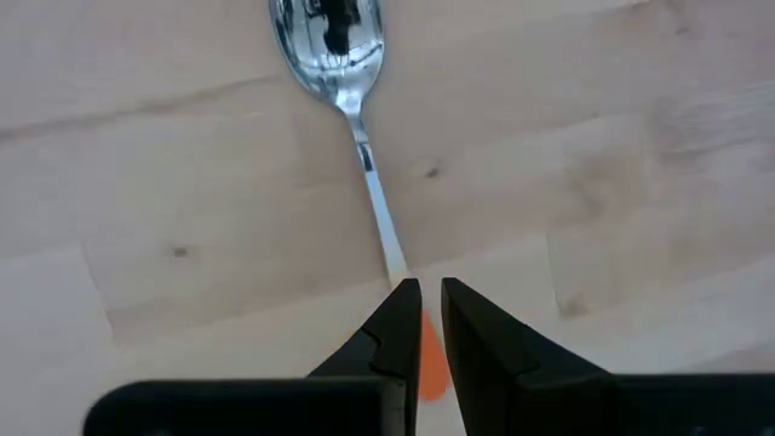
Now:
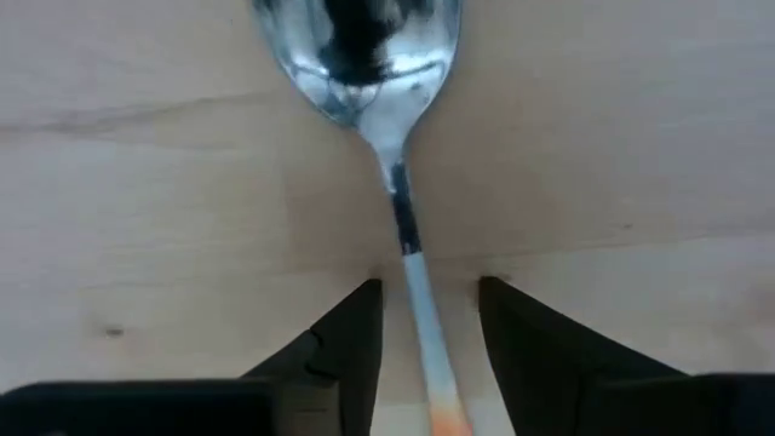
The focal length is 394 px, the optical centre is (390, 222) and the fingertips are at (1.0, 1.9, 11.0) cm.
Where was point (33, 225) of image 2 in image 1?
[124, 181]
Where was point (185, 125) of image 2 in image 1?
[223, 102]
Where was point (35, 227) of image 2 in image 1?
[126, 181]
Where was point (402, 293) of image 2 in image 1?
[365, 196]
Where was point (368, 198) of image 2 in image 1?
[342, 141]
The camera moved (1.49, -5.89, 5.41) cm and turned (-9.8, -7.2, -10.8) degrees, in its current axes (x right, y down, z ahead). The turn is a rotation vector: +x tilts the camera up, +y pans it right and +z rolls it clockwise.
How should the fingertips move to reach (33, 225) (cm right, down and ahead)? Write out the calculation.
Same point in image 1: (124, 181)
Lens distortion: small
Without the rotation = (124, 181) rotated by (9.8, 7.2, 10.8) degrees = (199, 73)
Parallax in x = 199 - 33 = 166 px
Pixels from centre = 199 - 390 = -191 px
Depth = (focal length · move right - pixels from centre · move ahead) / parallax = (394 · 1.49 - (-191) · 5.41) / 166 = (587.06 - (-1033.31)) / 166 = 1620.37 / 166 = 9.8 cm
Right of the camera ≈ -9.0 cm
Down from the camera ≈ 0.1 cm
From the fingertips = (right, down, depth) - fingertips = (-9.0, 0.1, 9.8) - (1.0, 1.9, 11.0) = (-10.0, -1.8, -1.2) cm
Is that point where the fingertips would close? no
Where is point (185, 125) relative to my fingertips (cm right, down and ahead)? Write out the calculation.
Same point in image 1: (223, 102)
Lens distortion: small
Without the rotation = (223, 102) rotated by (9.8, 7.2, 10.8) degrees = (301, 4)
Parallax in y = 4 - 125 = -121 px
Pixels from centre = 4 - 222 = -218 px
Depth = (focal length · move down - pixels from centre · move ahead) / parallax = (394 · (-5.89) - (-218) · 5.41) / (-121) = (-2320.66 - (-1179.38)) / (-121) = -1141.28 / (-121) = 9.4 cm
Right of the camera = (x - centre x) · depth / focal length = (185 - 390) · 9.4 / 394 = -4.9 cm
Down from the camera = (y - centre y) · depth / focal length = (125 - 222) · 9.4 / 394 = -2.3 cm
From the fingertips = (right, down, depth) - fingertips = (-4.9, -2.3, 9.4) - (1.0, 1.9, 11.0) = (-5.9, -4.2, -1.6) cm
Is that point where the fingertips would close? no
